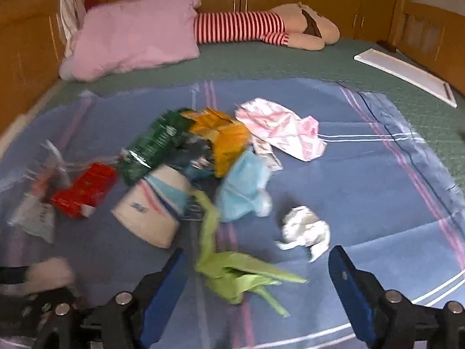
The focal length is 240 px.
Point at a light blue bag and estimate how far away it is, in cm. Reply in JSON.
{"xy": [244, 186], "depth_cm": 26.4}
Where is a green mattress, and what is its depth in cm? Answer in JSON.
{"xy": [433, 114], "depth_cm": 57.7}
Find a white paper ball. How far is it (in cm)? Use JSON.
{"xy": [304, 229], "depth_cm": 24.9}
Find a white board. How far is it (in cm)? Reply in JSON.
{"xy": [408, 76], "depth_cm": 81.2}
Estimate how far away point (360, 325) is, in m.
0.070
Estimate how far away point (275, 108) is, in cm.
32.6
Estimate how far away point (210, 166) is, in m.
0.299
